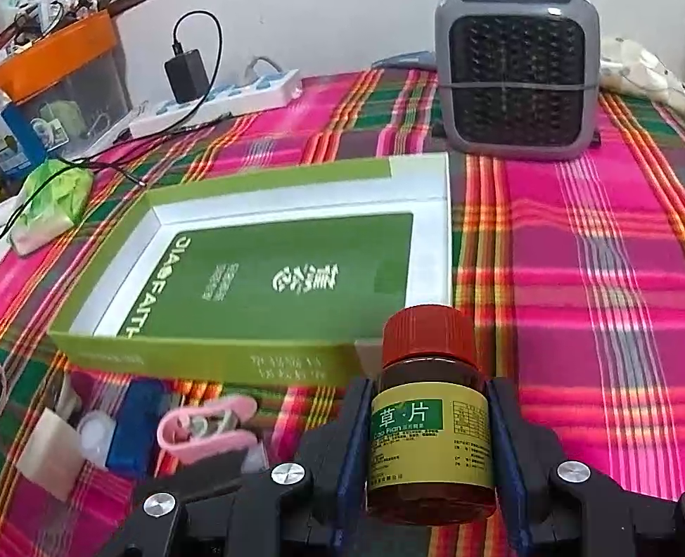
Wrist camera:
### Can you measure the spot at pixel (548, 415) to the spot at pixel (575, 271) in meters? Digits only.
0.090

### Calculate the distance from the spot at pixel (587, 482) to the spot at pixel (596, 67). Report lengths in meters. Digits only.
0.273

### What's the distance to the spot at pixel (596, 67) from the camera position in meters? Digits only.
0.228

